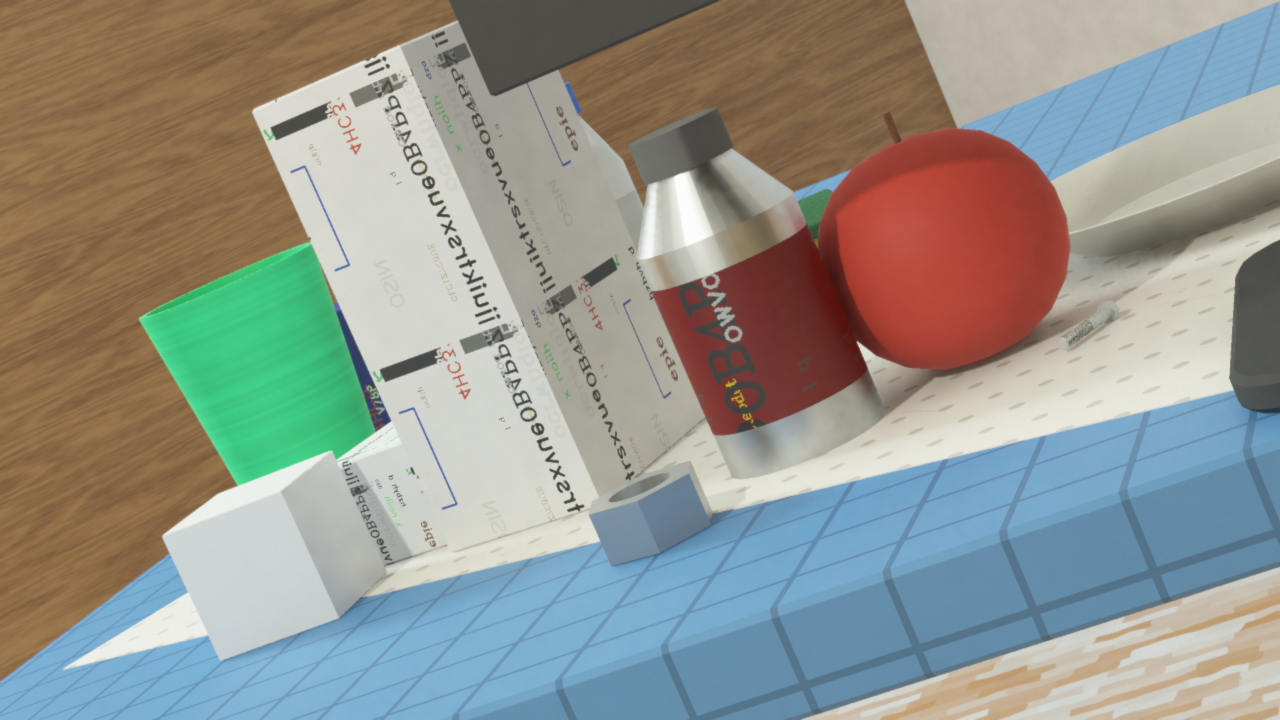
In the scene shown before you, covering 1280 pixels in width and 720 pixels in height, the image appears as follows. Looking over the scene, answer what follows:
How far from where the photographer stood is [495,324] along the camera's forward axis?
87.9 centimetres

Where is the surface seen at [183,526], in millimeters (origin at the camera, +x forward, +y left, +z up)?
(896, 152, -56)

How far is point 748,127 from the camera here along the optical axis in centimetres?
491.6

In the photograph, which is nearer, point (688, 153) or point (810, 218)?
point (688, 153)

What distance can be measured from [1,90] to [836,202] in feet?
10.80

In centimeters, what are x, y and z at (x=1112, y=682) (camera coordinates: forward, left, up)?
(270.3, -47.5, -32.5)

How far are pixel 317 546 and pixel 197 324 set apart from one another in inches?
6.67

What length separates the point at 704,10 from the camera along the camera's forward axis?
16.053 feet

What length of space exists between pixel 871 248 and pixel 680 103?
401.6 cm

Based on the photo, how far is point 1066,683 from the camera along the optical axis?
2759 mm

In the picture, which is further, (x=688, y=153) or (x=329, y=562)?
(x=329, y=562)

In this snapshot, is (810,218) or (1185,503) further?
(810,218)

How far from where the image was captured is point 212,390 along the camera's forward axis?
1039 millimetres

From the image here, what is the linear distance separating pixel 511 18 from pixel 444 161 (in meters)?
0.14

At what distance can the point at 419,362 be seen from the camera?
0.90 metres

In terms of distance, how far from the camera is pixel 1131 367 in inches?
29.75

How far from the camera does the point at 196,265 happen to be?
13.527 feet
